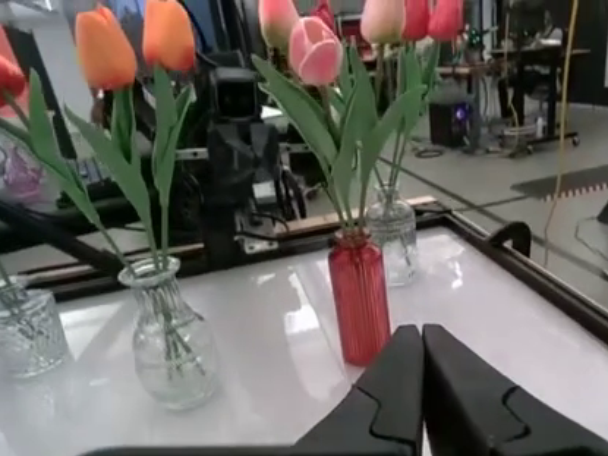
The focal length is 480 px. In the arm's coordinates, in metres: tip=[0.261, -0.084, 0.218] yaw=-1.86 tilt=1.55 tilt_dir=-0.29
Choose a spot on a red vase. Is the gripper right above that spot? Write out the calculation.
Red vase: pixel (358, 299)
Spot straight below the gripper: below the image
Offset right in the image ~ -0.039 m
Offset up in the image ~ 0.304 m
Image right, in the arm's axes = (cos(yaw), sin(yaw)) = (cos(-1.86), sin(-1.86)) = (-0.285, -0.958)
Image up, in the arm's axes = (-sin(yaw), cos(yaw)) = (0.958, -0.285)
Move = offset right * image right + offset up * image up = -0.039 * (-0.285, -0.958) + 0.304 * (0.958, -0.285) = (0.302, -0.049) m
Goal = tip + move = (0.261, -0.084) + (0.302, -0.049) = (0.563, -0.133) m
Distance to move = sqrt(0.302**2 + (-0.049)**2) = 0.306 m
Lined up (within 0.02 m)? 0.306 >= 0.02, so no
